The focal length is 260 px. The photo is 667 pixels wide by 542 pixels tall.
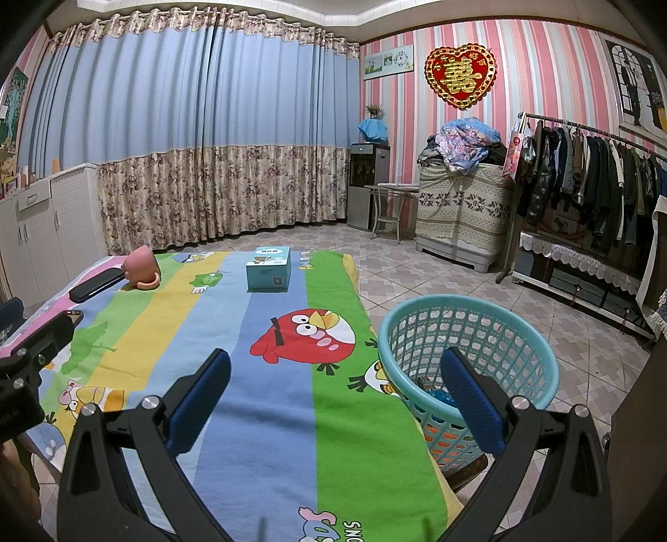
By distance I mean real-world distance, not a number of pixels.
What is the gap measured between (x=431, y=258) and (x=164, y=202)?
98.05 inches

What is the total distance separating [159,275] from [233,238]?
2225 mm

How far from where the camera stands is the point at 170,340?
285mm

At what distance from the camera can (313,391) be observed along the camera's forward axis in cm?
23.0

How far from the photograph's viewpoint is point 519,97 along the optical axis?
143.5 centimetres

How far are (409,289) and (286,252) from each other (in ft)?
4.032

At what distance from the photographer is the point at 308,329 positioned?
1.102ft

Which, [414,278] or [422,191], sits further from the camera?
[422,191]

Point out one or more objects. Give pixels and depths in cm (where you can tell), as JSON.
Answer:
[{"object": "carton", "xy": [267, 269], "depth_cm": 42.4}, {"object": "clothes rack", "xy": [584, 175]}, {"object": "teal plastic basket", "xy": [492, 333], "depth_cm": 35.7}]

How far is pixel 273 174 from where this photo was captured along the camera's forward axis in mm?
2573

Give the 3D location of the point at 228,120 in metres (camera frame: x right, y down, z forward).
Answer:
(-1.044, -1.503, 2.045)

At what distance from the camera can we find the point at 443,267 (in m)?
1.922

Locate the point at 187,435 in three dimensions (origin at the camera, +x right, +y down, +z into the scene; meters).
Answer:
(-0.047, 0.052, 0.060)

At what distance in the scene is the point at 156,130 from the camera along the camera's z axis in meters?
1.630

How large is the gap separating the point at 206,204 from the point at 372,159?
6.053 ft

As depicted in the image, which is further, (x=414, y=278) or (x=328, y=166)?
(x=328, y=166)

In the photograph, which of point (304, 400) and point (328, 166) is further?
point (328, 166)

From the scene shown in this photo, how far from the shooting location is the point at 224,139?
6.883 feet
